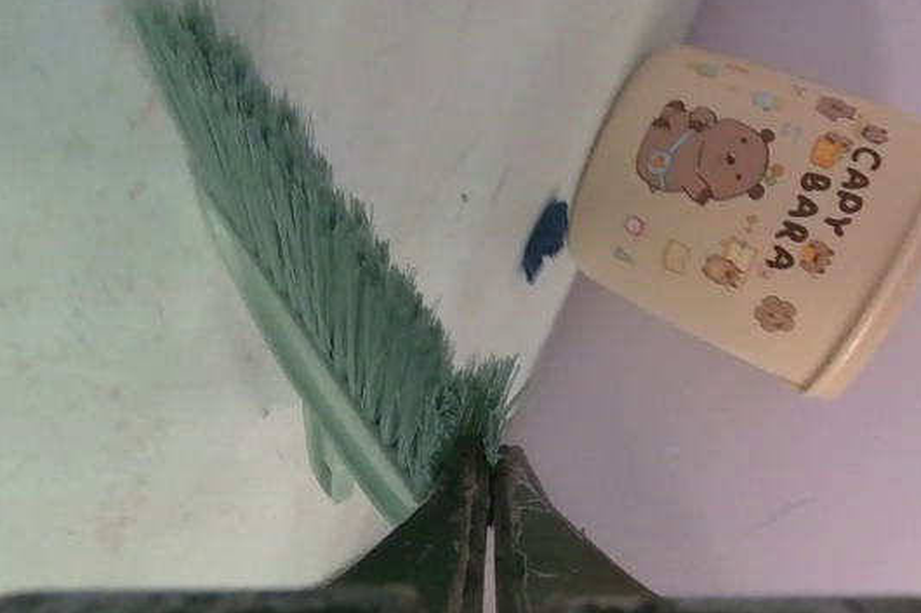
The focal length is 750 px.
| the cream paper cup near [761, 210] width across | 25 cm. |
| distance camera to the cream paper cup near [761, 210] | 53 cm. |
